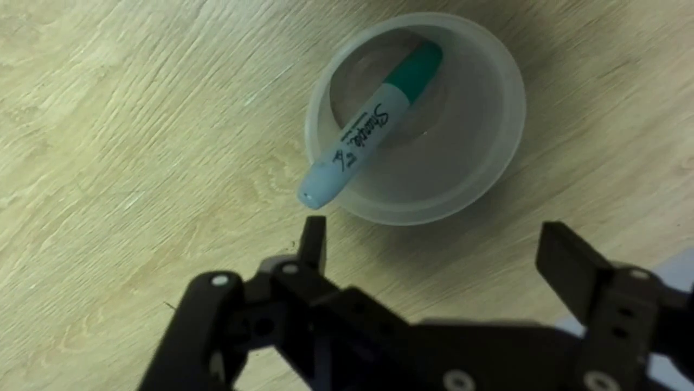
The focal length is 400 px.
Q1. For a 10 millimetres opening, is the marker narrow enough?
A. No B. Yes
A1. A

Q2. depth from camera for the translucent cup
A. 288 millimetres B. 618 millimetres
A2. A

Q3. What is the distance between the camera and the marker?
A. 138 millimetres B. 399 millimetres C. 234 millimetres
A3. C

